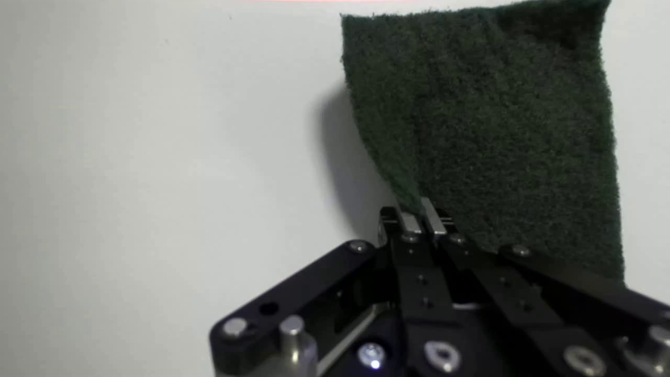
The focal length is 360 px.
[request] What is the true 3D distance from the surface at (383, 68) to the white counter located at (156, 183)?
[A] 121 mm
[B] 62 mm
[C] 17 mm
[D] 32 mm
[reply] A
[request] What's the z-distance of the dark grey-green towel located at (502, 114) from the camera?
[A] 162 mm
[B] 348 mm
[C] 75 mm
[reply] A
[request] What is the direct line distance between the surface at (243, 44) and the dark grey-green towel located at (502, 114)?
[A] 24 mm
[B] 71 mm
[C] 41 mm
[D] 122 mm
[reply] D
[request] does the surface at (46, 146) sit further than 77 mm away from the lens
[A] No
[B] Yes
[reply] B
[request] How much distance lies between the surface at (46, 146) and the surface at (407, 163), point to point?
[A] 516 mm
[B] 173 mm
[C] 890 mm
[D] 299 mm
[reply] B
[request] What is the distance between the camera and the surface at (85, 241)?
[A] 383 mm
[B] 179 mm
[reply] B
